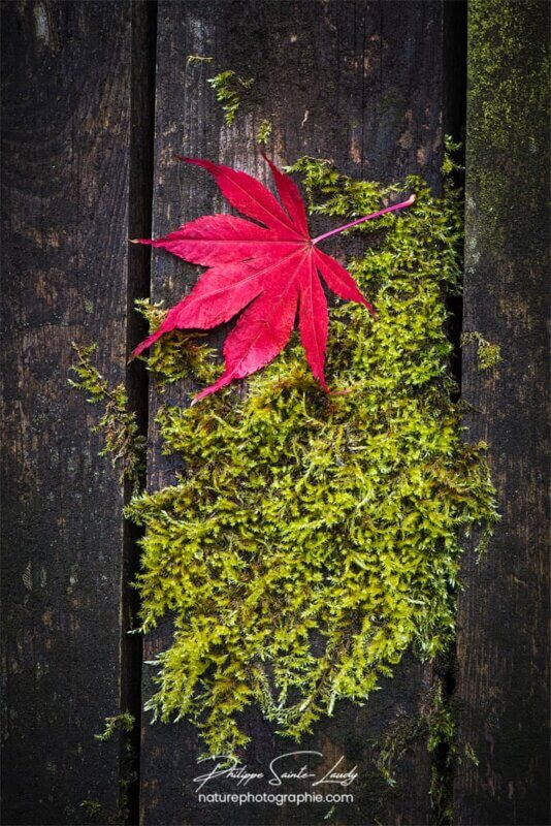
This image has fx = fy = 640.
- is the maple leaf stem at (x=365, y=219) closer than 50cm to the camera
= Yes.
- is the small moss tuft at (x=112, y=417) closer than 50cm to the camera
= Yes.
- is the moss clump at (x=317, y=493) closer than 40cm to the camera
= Yes.
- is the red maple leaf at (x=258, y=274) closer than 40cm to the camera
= Yes.
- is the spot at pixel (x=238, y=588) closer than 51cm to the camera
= Yes.
